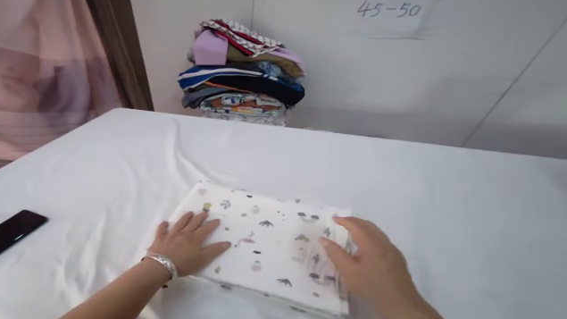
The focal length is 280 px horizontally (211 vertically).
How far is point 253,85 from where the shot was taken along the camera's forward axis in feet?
3.285

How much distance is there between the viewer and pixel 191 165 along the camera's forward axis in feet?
2.127

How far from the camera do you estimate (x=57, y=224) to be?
0.431 meters

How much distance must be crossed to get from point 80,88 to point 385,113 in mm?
1499

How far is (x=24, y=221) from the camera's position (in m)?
0.421

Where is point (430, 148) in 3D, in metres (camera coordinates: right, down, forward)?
(0.363, -0.030, 0.844)

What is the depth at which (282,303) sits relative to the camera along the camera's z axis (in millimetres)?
374

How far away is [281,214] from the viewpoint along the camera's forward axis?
0.499 metres

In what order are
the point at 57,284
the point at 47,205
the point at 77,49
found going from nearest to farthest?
the point at 57,284, the point at 47,205, the point at 77,49

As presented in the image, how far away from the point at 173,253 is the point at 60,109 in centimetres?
135.5

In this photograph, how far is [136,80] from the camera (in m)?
1.542

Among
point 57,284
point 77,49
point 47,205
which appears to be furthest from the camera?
point 77,49

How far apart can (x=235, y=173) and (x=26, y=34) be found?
122.9cm

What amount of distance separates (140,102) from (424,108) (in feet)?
5.127

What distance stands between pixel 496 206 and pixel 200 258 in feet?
1.825

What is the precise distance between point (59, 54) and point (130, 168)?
3.580 feet

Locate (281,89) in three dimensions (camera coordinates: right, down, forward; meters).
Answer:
(-0.019, -0.324, 1.034)

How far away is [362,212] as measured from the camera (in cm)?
52.7

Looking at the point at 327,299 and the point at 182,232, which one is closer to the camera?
the point at 327,299

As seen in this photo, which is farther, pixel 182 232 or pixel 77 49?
pixel 77 49

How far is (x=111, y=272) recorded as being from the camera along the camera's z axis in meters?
0.367

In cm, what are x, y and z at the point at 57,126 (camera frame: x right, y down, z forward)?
(-111.9, -22.6, 117.9)
